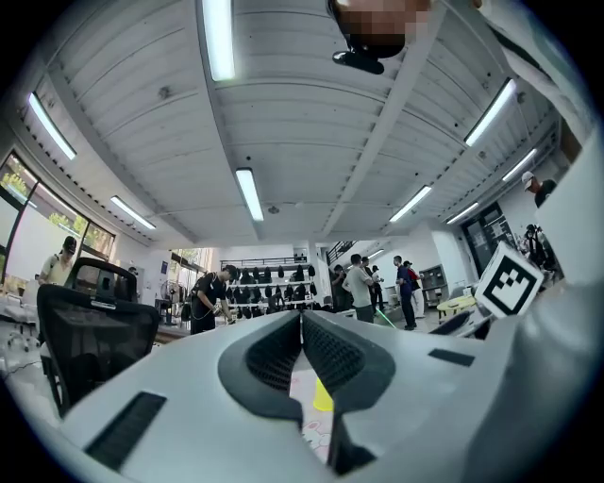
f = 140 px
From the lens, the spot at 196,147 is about 142.6 cm away.
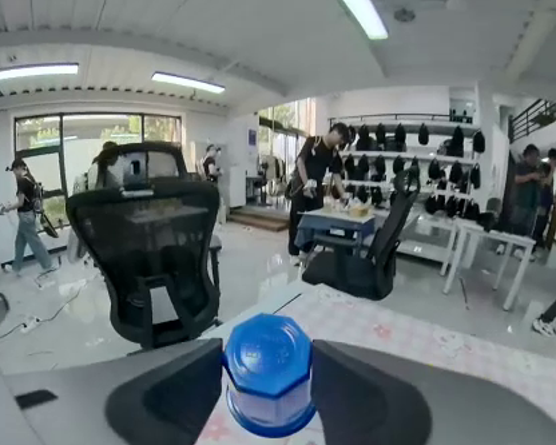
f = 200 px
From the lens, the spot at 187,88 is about 355.2 cm away.
